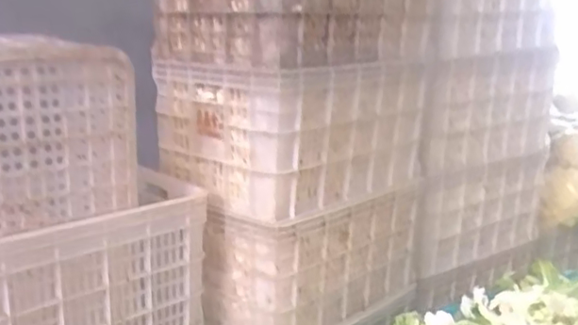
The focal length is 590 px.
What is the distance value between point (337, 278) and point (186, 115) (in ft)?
1.42

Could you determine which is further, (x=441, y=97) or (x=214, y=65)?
(x=441, y=97)

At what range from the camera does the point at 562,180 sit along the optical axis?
6.164 feet

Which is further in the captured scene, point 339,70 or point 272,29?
point 339,70

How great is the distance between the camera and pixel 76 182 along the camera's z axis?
2.901 ft

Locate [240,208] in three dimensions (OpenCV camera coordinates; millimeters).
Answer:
(-89, 85, 1083)

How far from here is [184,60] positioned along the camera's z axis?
3.592 feet

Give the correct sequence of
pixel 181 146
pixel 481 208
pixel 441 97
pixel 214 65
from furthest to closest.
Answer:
1. pixel 481 208
2. pixel 441 97
3. pixel 181 146
4. pixel 214 65

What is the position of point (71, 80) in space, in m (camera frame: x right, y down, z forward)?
(-0.319, -0.120, 0.851)

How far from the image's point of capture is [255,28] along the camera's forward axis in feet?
3.15

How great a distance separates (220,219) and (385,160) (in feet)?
1.28

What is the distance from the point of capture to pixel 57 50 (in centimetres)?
81.0

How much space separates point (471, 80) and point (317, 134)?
1.836ft

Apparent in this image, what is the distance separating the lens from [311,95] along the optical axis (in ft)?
3.37

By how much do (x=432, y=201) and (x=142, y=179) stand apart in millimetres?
672

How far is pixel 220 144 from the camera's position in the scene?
1082 mm

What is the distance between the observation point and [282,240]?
102.6 centimetres

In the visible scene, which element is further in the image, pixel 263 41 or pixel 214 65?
pixel 214 65

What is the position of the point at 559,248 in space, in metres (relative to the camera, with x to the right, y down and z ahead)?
(0.812, 0.264, 1.884)

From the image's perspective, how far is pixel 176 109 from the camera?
1145 millimetres

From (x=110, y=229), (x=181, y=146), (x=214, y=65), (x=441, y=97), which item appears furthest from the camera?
(x=441, y=97)

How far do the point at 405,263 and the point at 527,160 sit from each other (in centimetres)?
52.7

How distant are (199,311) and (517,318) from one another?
23.95 inches
